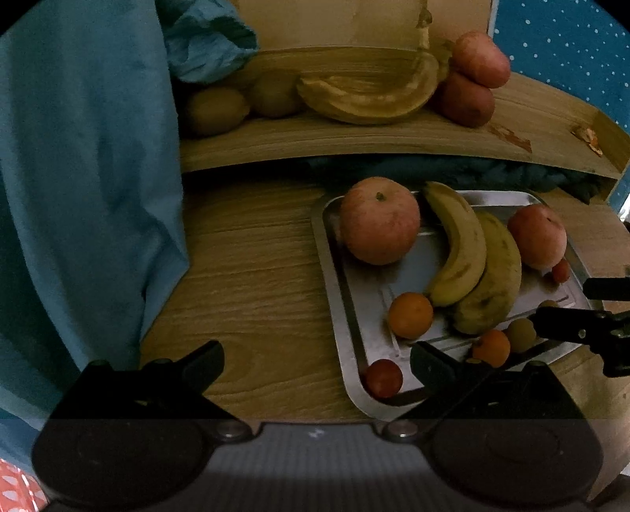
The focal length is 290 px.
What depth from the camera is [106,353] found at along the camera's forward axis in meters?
0.15

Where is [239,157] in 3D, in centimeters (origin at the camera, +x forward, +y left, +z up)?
(24.3, 7.1, 10.5)

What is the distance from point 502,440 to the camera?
0.05 meters

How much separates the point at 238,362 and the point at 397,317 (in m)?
0.12

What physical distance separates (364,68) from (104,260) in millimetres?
298

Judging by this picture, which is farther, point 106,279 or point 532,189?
point 532,189

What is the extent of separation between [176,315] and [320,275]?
127 mm

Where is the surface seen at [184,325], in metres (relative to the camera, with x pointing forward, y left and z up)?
(0.221, 0.109, -0.042)

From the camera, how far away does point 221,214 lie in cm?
28.2

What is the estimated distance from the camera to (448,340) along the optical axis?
21.4 cm

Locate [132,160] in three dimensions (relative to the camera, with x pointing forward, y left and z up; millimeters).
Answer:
(177, 139, 85)

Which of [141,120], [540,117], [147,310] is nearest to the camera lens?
[141,120]

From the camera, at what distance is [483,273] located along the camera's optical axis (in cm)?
22.4

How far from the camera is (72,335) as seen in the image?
120mm

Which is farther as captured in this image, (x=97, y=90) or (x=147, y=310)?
(x=147, y=310)

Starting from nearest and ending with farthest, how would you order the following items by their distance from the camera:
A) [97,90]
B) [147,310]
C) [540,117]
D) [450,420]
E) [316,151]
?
[450,420] < [97,90] < [147,310] < [316,151] < [540,117]

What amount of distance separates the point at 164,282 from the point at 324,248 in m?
0.14

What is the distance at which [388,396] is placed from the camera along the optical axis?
7.17 inches

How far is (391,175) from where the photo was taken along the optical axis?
0.896ft

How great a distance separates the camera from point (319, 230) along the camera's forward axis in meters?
0.25

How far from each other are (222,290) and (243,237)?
0.06m

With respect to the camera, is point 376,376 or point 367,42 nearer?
point 376,376

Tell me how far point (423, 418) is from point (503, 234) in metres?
0.23
